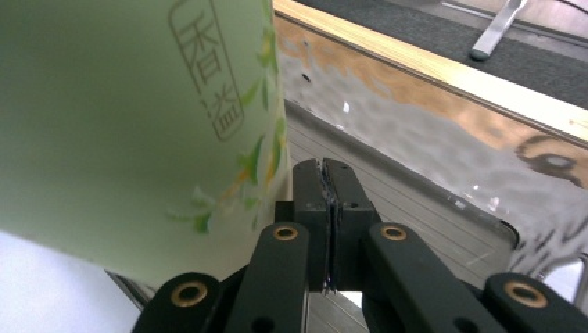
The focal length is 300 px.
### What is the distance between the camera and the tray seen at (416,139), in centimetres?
18.0 centimetres

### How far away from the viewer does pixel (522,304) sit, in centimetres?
5.2 centimetres

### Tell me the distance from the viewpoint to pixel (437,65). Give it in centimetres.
28.0 centimetres

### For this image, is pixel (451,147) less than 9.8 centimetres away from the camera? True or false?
False

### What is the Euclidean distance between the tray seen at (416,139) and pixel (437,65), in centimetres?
14.0 centimetres

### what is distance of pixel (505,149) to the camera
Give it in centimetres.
14.7 centimetres

